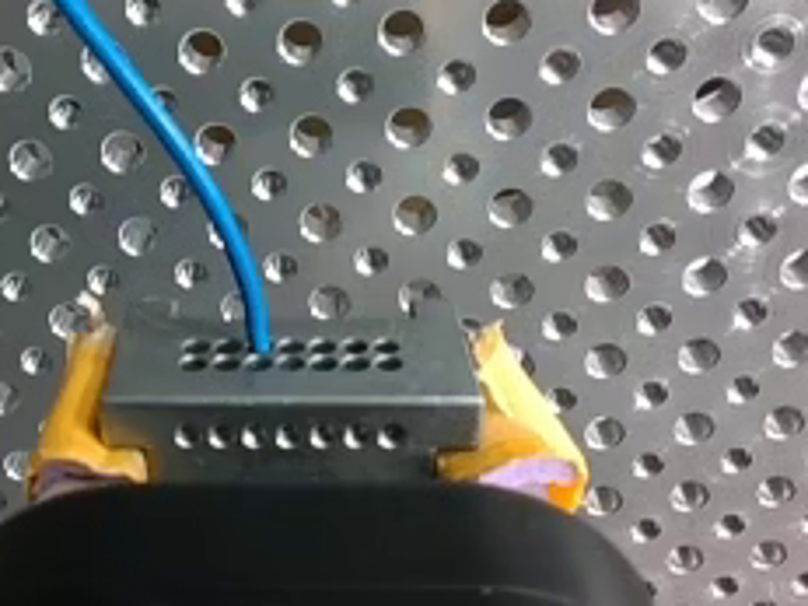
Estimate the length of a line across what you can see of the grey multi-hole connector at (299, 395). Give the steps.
Real size ≈ 4.3 cm
Opposite edges: (106, 391), (481, 400)
Size in pixels = √((481 - 106)² + (400 - 391)²) = 375 px
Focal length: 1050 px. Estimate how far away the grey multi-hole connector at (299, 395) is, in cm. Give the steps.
Depth = focal length × real size / size in pixels = 1050 × 4.3 / 375 = 12.0 cm
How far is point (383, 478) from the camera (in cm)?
12.3
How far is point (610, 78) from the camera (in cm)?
20.9
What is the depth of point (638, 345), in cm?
23.6
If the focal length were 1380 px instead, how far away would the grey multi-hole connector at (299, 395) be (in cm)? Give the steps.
Depth = focal length × real size / size in pixels = 1380 × 4.3 / 375 = 15.8 cm
